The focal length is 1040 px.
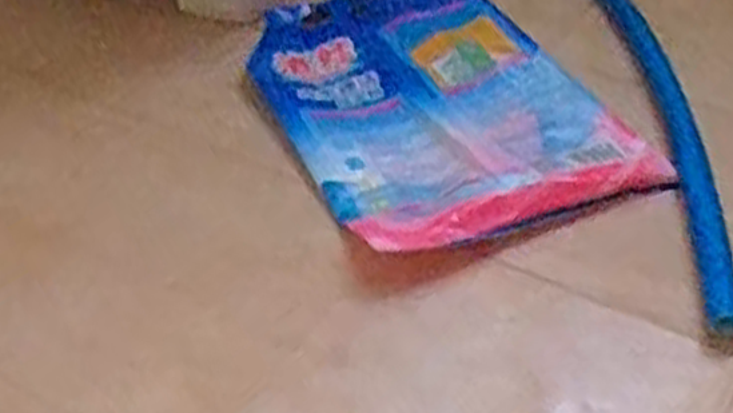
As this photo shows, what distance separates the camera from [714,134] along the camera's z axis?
1010 millimetres

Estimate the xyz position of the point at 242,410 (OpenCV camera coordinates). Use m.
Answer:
(-0.091, 0.150, 0.763)

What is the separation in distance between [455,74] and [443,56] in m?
0.030

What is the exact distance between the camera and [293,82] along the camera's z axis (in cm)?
105.3

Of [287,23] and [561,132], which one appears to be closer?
[561,132]

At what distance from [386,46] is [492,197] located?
0.868 feet

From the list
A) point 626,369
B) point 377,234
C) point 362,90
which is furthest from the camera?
point 362,90

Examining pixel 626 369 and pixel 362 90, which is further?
pixel 362 90

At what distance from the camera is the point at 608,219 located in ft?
2.924

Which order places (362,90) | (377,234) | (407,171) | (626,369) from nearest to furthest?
(626,369) → (377,234) → (407,171) → (362,90)

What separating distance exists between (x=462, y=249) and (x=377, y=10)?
1.280ft

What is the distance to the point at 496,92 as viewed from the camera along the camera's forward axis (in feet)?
3.374

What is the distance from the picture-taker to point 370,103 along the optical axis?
1027 mm

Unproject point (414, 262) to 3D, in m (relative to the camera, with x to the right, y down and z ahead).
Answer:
(0.038, 0.045, 0.830)

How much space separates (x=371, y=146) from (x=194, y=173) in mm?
167

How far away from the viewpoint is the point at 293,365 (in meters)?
0.786

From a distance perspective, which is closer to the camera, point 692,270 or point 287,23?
point 692,270

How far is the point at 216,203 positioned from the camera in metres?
0.920

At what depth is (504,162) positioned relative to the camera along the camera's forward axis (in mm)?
944

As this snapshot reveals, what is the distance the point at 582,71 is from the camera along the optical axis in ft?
3.527

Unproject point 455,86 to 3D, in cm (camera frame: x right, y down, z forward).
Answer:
(9.0, -12.1, 104.3)

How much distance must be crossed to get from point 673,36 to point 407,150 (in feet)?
1.270

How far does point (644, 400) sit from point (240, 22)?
0.621m
